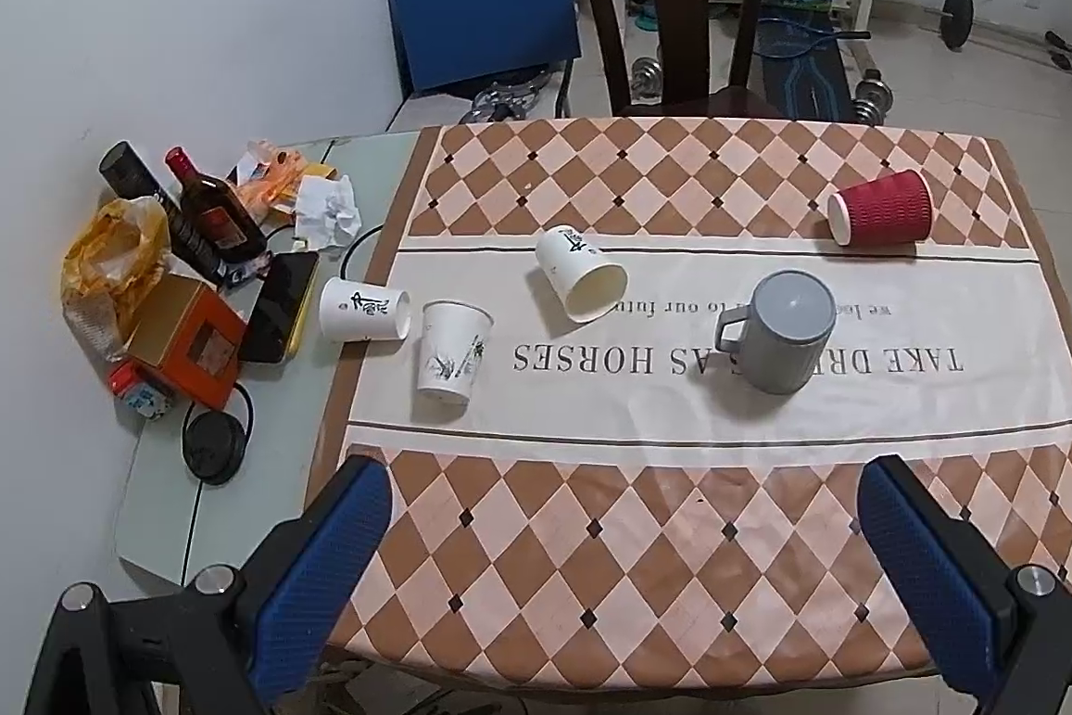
Which border of the image, right or left, is nearer to the grey mug? Answer in JSON.
Answer:
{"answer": "right"}
If the photo is flipped horizontally, on which side of the grey mug would the white paper cup at (580, 274) appear: right or left? Answer in JSON.
Answer:
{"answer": "right"}
To centre the orange box at (188, 341) in the photo, should the orange box at (188, 341) be slid right or left, as seen from the camera? Answer in JSON.
Answer:
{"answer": "right"}
Suppose the robot wants the red ribbed paper cup at (881, 210) to leave its view as fast as possible. Should it rotate the camera left or right? Answer in JSON.
Answer:
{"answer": "left"}
Reading the objects left to right like words in a sentence, does the red ribbed paper cup at (881, 210) come before or after the white paper cup at (580, 274)? Answer in JSON.
Answer:
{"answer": "after"}
If you covered the half of the photo that does show the part of the orange box at (188, 341), which half would stay visible, right or left? Answer in JSON.
Answer:
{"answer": "right"}
